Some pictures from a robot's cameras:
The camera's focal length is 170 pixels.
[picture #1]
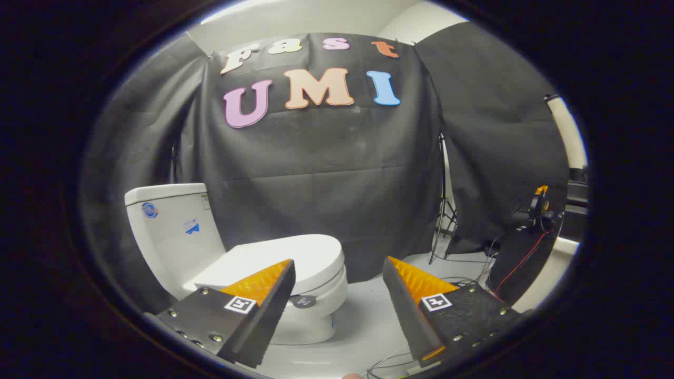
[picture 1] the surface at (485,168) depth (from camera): 74.7 centimeters
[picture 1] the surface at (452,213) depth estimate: 109.3 centimeters
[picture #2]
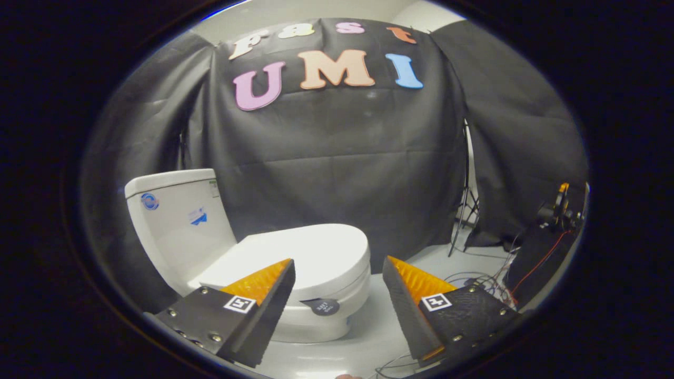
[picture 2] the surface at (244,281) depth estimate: 9.3 centimeters
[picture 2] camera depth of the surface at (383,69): 65.1 centimeters
